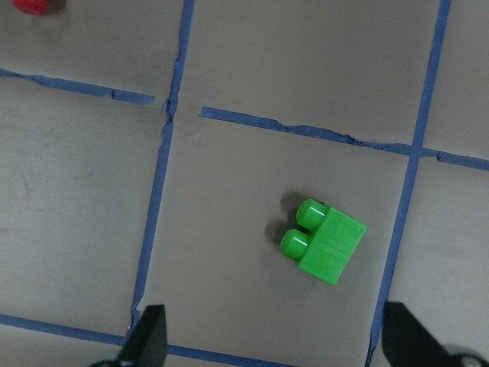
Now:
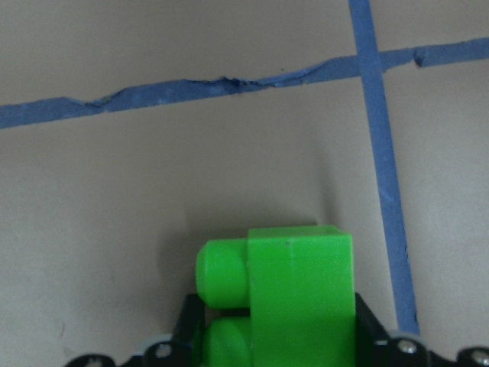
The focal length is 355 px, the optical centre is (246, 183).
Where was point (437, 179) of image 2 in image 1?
[426, 214]
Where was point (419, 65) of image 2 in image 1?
[438, 159]
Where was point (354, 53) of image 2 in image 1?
[410, 144]
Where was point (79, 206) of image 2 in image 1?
[264, 170]
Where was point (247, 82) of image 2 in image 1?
[358, 141]
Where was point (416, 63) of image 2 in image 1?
[436, 158]
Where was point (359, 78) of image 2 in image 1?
[408, 156]
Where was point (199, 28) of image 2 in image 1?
[345, 109]
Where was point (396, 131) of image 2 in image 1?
[416, 186]
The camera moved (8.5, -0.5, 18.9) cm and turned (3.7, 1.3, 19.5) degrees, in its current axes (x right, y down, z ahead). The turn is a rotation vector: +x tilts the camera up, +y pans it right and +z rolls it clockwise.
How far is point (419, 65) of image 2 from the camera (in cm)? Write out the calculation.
Same point in image 1: (438, 159)
Lens distortion: small
With the camera's turn undone = (438, 159) rotated by (-3.7, -1.3, -19.5) degrees = (412, 122)
Parallax in y = 122 - 65 = 57 px
Pixels from centre = 122 - 183 = -61 px
Depth = (focal length * move down - pixels from centre * move ahead) / parallax = (355 * (-0.5) - (-61) * 18.9) / 57 = (-177.5 - (-1152.9)) / 57 = 975.4 / 57 = 17.1 cm
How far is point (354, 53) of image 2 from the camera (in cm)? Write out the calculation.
Same point in image 1: (410, 144)
Lens distortion: small
With the camera's turn undone = (410, 144) rotated by (-3.7, -1.3, -19.5) degrees = (381, 117)
Parallax in y = 117 - 53 = 64 px
Pixels from centre = 117 - 183 = -66 px
Depth = (focal length * move down - pixels from centre * move ahead) / parallax = (355 * (-0.5) - (-66) * 18.9) / 64 = (-177.5 - (-1247.4)) / 64 = 1069.9 / 64 = 16.7 cm
